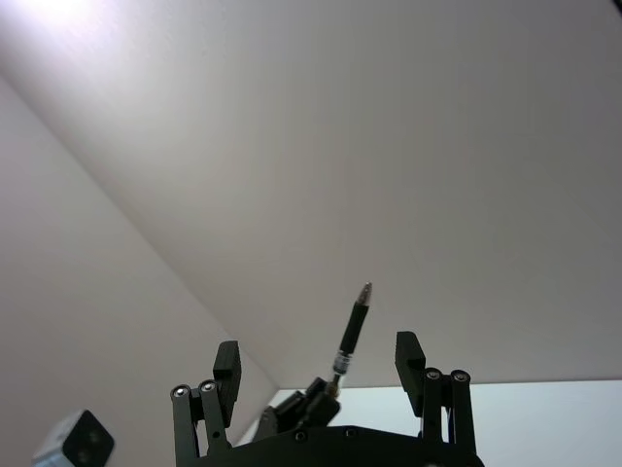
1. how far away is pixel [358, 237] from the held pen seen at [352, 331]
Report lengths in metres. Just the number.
0.264
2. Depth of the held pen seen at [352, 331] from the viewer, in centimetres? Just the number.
29.4
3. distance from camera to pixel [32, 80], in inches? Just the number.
33.2
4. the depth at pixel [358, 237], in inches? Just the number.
21.5
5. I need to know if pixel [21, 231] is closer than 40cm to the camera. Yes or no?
no
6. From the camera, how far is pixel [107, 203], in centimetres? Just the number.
95.2
